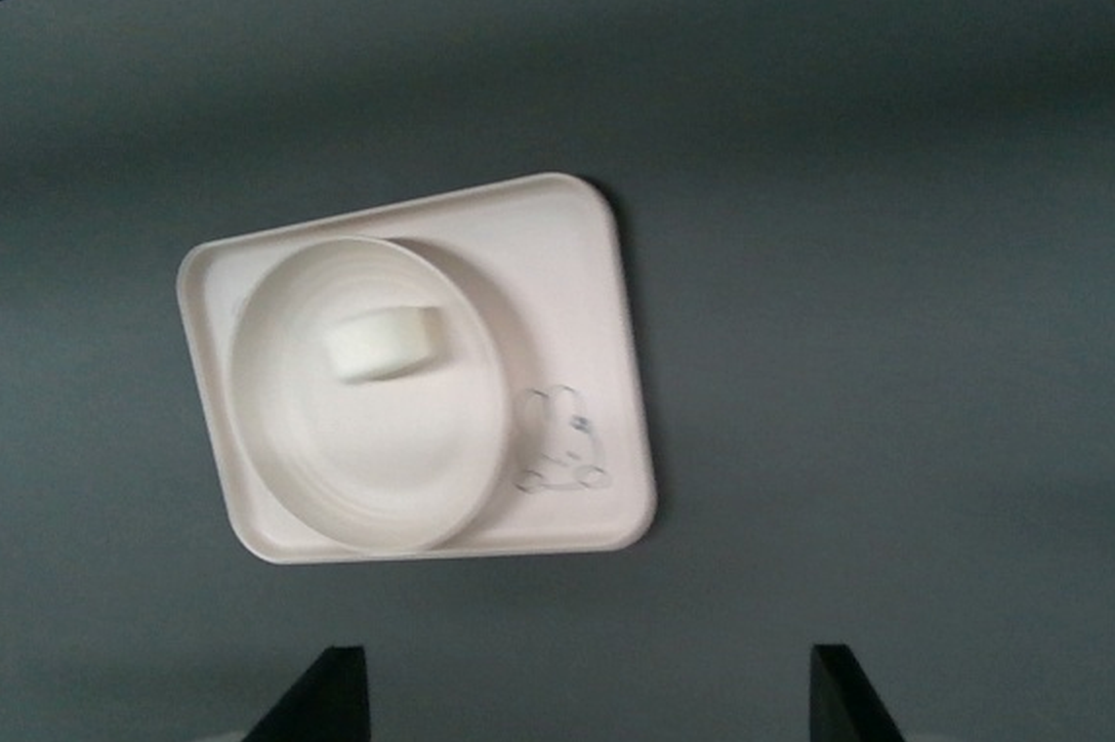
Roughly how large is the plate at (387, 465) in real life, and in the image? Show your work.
Actual span ≈ 19.5 cm
Opposite edges: (260, 285), (481, 506)
Span in the image = √((481 − 260)² + (506 − 285)²) = 313 px
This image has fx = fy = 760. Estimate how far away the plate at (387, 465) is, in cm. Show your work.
Distance from the camera = focal length × actual span ÷ span in the image = 760 × 19.5 ÷ 313 = 47.3 cm
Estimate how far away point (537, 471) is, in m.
0.460
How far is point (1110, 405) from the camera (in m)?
0.377
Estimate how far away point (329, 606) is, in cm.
52.4
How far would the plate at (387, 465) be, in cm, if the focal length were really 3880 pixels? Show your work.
Distance from the camera = focal length × actual span ÷ span in the image = 3880 × 19.5 ÷ 313 = 241.7 cm
